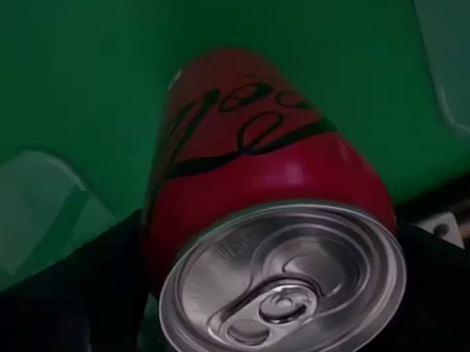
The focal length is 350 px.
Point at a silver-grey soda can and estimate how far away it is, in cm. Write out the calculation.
Pixel: (285, 282)
Endpoints: (168, 276), (405, 276)
Size in the image = 405 - 168 = 237 px
Actual size ≈ 5.2 cm
Depth = focal length × actual size / size in the image = 350 × 5.2 / 237 = 7.7 cm
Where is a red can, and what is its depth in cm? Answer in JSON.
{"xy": [253, 151], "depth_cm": 7.5}
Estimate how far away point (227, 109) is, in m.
0.094
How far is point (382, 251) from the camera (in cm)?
7.4
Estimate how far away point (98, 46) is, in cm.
18.2
